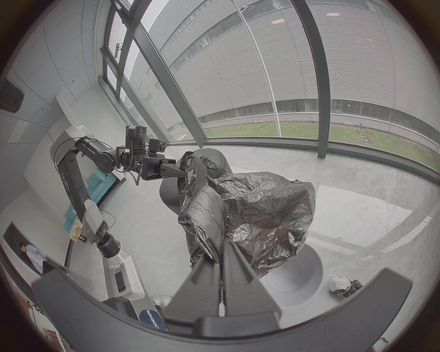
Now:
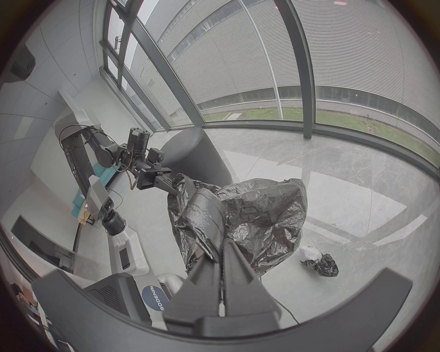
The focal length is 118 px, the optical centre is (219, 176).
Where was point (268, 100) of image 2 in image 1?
[263, 115]
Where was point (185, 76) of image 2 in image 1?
[183, 90]
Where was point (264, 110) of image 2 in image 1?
[262, 124]
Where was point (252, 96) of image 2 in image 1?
[250, 111]
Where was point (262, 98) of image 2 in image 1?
[257, 113]
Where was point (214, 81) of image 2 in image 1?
[212, 96]
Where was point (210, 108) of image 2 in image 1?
[208, 122]
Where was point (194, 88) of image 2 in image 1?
[192, 102]
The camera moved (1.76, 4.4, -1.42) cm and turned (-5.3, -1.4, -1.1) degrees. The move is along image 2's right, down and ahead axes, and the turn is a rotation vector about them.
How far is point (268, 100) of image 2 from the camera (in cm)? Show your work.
Match in image 1: (263, 115)
Lens distortion: too large to triangulate
Depth ≈ 84.2 cm
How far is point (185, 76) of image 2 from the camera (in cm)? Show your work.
Match in image 1: (183, 90)
Lens distortion: too large to triangulate
Depth ≈ 109.8 cm
